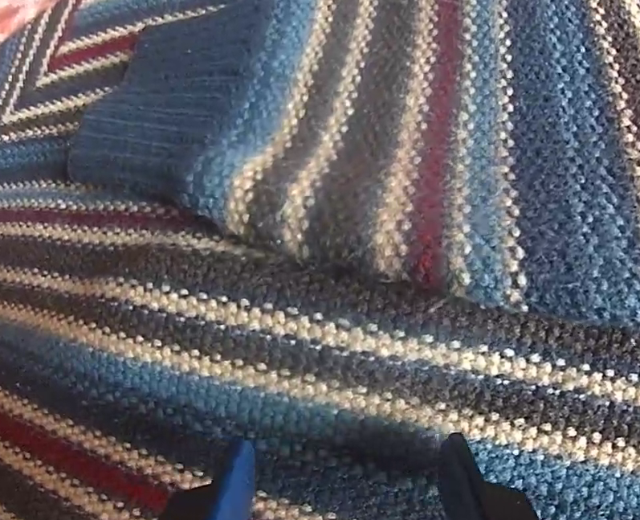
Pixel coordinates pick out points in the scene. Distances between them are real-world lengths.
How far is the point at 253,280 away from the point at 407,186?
0.169ft

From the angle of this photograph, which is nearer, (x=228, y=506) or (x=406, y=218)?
(x=228, y=506)

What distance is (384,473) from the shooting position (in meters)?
0.121

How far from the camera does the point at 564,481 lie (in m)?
0.104

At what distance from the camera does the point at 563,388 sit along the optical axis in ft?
0.368

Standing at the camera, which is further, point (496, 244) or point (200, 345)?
point (200, 345)

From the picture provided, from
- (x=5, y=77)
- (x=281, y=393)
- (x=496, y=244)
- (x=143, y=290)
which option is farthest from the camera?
(x=5, y=77)

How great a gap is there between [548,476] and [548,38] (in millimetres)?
135

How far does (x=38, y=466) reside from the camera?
0.149 metres

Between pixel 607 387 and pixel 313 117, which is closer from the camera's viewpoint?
pixel 607 387

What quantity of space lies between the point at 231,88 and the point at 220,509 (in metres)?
0.144

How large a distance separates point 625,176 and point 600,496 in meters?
0.085

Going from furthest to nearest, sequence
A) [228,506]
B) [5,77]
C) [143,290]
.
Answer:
[5,77]
[143,290]
[228,506]

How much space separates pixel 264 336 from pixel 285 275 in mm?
18

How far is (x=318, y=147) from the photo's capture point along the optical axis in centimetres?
15.2

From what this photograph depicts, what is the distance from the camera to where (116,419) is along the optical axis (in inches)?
5.86

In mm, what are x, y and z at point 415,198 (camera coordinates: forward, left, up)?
(128, -25, 16)

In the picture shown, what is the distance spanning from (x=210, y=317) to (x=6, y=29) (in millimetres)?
390

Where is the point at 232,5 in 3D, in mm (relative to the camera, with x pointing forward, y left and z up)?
(192, 39, 112)

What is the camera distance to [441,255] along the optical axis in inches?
4.52

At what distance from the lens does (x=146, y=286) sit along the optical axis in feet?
0.505

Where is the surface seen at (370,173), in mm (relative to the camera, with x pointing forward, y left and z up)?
(139, -14, 25)

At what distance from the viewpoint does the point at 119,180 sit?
17.5 centimetres
